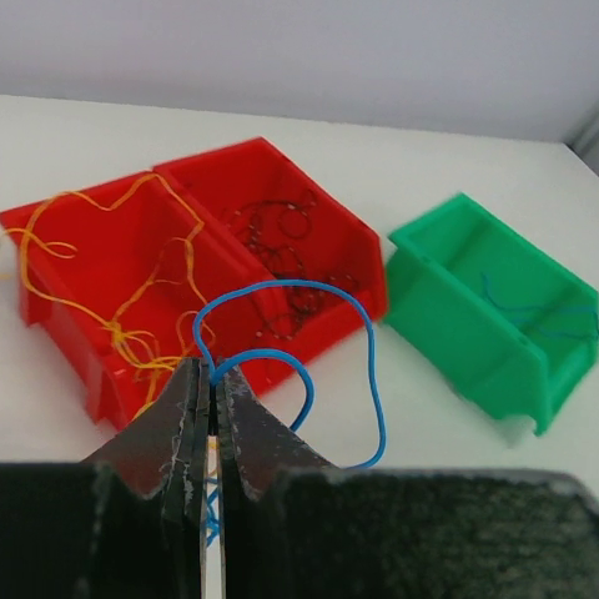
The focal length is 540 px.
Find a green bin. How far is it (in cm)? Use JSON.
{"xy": [482, 315], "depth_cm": 39.1}
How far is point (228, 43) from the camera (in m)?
0.59
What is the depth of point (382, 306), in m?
0.43
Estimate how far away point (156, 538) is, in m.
0.05
